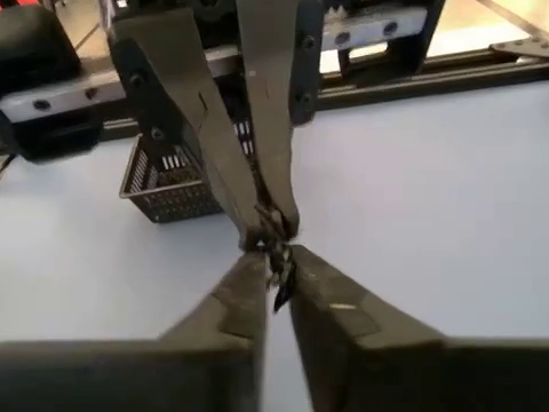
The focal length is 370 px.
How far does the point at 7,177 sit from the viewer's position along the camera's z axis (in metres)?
0.480

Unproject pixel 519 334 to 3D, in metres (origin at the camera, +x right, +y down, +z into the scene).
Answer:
(0.158, 0.083, 0.255)

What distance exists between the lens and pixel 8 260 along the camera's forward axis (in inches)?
14.22

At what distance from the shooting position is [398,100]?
48.5 cm

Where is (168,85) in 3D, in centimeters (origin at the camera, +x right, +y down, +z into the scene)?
(-3.4, -3.8, 11.5)

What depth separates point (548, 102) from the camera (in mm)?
437

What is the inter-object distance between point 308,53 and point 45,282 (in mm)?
336

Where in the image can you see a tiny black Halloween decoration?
(284, 278)

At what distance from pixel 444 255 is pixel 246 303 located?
274 mm

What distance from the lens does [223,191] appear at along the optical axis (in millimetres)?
115

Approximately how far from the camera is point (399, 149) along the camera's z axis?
1.349ft

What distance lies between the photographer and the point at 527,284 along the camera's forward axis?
28.0cm

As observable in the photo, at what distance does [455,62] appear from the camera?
1.667 feet

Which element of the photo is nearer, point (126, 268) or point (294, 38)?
point (294, 38)

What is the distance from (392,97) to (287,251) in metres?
0.435

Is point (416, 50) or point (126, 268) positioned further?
point (126, 268)

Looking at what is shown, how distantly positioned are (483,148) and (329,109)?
18.1cm

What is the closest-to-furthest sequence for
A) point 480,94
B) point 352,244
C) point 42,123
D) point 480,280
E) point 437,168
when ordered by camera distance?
1. point 42,123
2. point 480,280
3. point 352,244
4. point 437,168
5. point 480,94
